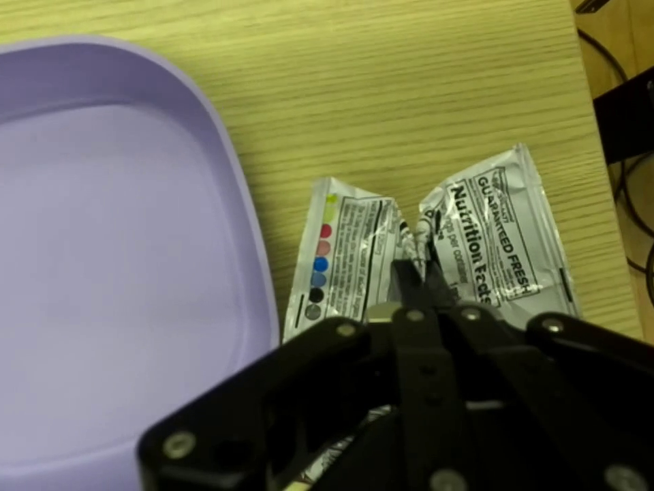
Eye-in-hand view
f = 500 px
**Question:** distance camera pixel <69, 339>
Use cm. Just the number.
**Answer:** 21.9

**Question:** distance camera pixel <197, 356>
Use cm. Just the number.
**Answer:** 22.0

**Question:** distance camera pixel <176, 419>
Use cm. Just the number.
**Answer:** 9.1

